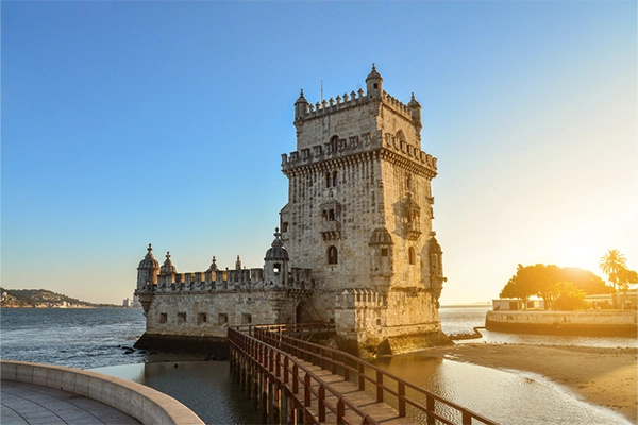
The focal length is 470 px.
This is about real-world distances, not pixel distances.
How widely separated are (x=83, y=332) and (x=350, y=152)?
66.1 meters

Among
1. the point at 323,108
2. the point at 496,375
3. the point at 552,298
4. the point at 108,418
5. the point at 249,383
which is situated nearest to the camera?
the point at 108,418

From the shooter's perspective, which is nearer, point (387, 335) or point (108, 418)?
point (108, 418)

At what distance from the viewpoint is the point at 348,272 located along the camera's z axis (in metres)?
35.0

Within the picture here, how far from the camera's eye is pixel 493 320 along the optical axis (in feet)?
239

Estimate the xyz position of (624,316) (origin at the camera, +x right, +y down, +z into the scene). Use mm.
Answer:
(36908, 12517, 56625)

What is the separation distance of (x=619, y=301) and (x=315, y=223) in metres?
65.0

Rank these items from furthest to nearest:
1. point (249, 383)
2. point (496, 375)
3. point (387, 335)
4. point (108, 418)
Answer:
point (387, 335)
point (496, 375)
point (249, 383)
point (108, 418)

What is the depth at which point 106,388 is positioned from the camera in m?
10.6

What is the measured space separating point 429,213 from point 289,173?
12693 mm

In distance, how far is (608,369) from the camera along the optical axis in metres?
27.2

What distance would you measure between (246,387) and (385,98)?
24.6 meters

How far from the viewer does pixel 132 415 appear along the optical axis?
970 centimetres

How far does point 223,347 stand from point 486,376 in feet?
64.2

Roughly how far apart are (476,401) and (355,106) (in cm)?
2426

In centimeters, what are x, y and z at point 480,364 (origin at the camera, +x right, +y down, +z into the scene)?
(1036, 982, 3017)

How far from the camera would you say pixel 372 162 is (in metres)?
35.1

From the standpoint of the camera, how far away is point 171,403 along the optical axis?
8695 mm

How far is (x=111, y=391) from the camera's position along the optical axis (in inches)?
413

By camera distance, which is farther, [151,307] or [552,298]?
[552,298]

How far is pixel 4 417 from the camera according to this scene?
371 inches

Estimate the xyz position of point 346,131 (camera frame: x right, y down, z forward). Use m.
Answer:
(2.18, -6.55, 37.75)

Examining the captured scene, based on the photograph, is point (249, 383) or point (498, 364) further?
point (498, 364)
